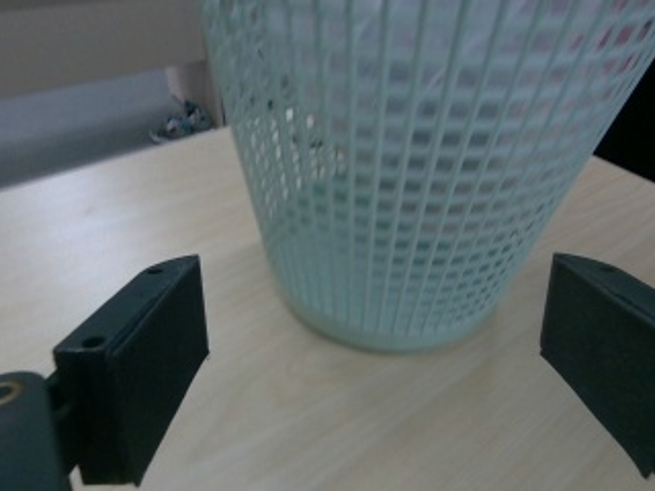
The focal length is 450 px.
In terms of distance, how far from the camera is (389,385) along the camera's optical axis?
29.2 cm

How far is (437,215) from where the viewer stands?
208 millimetres

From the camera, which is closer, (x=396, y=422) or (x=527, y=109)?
(x=527, y=109)

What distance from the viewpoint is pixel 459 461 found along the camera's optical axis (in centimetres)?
25.6

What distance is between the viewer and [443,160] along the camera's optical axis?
7.45 inches

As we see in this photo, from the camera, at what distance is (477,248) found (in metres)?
0.229

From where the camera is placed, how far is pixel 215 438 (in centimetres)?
26.4

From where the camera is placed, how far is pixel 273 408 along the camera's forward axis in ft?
0.916

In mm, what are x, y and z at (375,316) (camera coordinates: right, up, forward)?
(30, -44, 276)

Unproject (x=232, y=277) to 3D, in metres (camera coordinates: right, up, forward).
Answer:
(-0.076, -0.026, 0.361)

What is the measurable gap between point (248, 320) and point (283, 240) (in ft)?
0.310

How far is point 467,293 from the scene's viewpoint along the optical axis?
263 millimetres

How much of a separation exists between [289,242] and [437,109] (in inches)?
4.72

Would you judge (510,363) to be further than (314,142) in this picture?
Yes

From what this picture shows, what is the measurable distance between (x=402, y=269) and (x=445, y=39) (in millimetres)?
119

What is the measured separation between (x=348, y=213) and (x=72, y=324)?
234 mm

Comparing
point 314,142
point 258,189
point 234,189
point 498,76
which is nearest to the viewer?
point 498,76
